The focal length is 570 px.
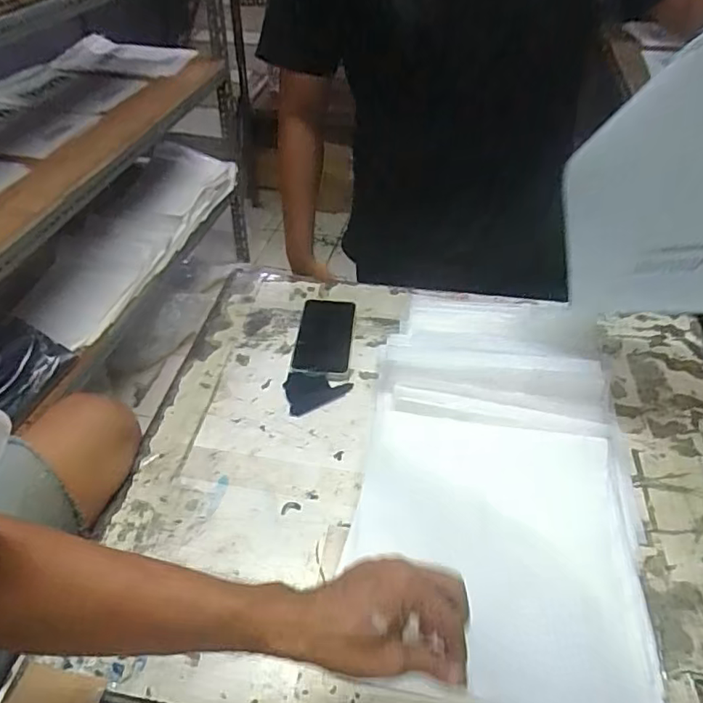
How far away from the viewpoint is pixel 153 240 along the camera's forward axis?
1493 millimetres

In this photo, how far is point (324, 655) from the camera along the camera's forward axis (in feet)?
1.119

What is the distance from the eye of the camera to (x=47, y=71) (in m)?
1.616

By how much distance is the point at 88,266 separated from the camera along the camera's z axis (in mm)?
1419

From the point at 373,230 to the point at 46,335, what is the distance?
2.582 feet

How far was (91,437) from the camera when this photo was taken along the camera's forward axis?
0.586 metres

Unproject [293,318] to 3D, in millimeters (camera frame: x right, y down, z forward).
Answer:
(-85, -45, 820)

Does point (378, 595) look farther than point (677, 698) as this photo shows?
No

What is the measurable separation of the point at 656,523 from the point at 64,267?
140.2 centimetres

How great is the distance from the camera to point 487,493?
592 millimetres

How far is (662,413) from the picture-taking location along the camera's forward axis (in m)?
0.711

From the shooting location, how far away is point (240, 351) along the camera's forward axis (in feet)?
2.518

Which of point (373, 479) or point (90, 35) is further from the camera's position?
point (90, 35)

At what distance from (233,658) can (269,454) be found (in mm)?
226

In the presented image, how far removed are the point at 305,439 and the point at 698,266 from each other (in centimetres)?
43.6

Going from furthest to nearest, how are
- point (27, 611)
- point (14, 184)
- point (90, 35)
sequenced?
point (90, 35) → point (14, 184) → point (27, 611)

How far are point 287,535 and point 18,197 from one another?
104.2 centimetres

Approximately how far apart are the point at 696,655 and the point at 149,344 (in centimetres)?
160.1

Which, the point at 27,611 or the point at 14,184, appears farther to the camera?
the point at 14,184

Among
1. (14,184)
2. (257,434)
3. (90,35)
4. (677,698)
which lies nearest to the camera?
(677,698)

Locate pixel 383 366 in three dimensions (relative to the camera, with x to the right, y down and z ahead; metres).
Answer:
(0.036, 0.020, 0.690)

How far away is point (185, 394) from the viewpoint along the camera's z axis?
0.699 m

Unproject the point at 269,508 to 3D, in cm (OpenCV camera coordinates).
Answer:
(-8.8, 16.8, 58.6)
